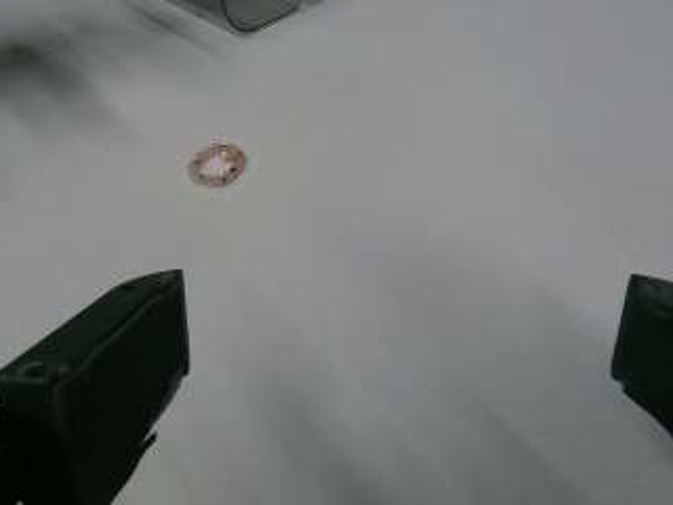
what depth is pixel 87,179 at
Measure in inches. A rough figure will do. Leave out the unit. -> 9
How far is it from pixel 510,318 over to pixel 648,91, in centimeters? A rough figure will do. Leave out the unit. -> 14
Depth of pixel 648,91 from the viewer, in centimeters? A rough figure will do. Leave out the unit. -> 20
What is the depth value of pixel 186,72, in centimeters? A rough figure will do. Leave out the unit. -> 28
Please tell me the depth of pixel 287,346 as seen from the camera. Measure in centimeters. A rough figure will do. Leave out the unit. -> 15
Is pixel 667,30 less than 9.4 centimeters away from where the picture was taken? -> no
